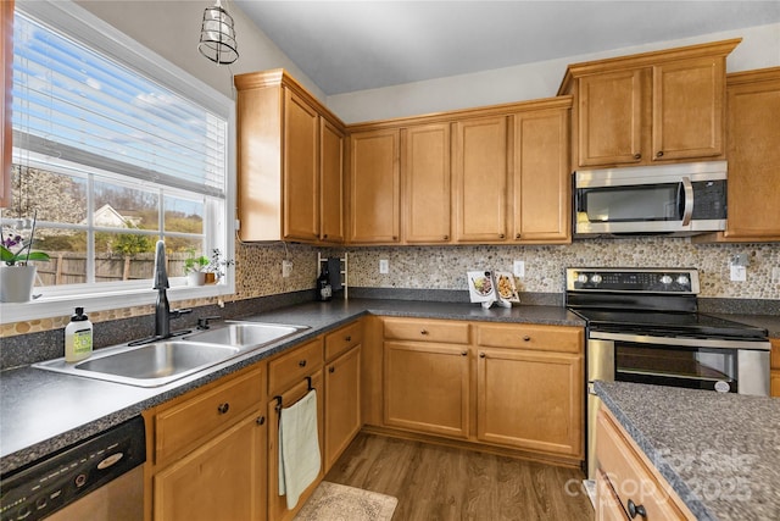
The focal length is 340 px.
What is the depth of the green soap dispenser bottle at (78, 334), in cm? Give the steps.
Opposite edges: (78, 307), (78, 361)
Real span ≈ 19.4 cm
Span in the image = 361 - 307 = 54 px
Distance from the camera = focal length * real span / span in the image = 340 * 19.4 / 54 = 122.1 cm
